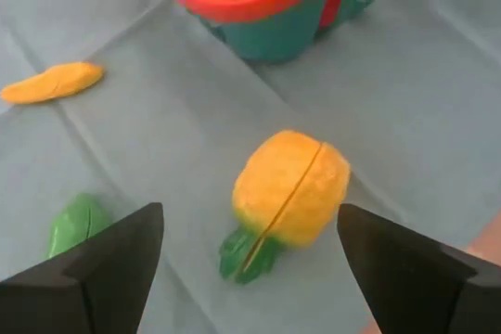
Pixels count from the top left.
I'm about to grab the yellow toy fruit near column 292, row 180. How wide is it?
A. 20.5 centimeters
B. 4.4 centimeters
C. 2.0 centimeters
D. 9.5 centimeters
B
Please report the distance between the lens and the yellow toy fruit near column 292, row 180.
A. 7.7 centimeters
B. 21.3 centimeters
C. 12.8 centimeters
C
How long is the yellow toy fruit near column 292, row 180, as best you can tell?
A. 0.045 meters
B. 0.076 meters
B
